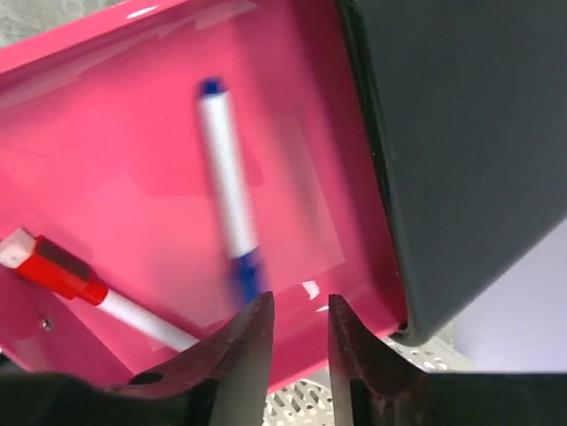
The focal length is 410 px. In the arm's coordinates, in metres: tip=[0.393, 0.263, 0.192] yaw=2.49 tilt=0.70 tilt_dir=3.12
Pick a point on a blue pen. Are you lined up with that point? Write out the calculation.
Blue pen: pixel (213, 100)
Where the gripper would land if it went straight down: (240, 249)
Gap right in the picture ≈ -0.007 m
Gap up in the picture ≈ 0.065 m
Picture right, in the arm's axes = (cos(yaw), sin(yaw)) = (cos(2.49), sin(2.49)) = (-0.795, 0.606)
Picture up, in the arm's axes = (-sin(yaw), cos(yaw)) = (-0.606, -0.795)
Move = gap right × picture right + gap up × picture up = -0.007 × (-0.795, 0.606) + 0.065 × (-0.606, -0.795) = (-0.034, -0.056) m
Goal = tip + move = (0.393, 0.263) + (-0.034, -0.056) = (0.359, 0.207) m
Distance to move = √((-0.034)² + (-0.056)²) = 0.066 m
Lined up (within 0.02 m)? 0.066 ≥ 0.02, so no
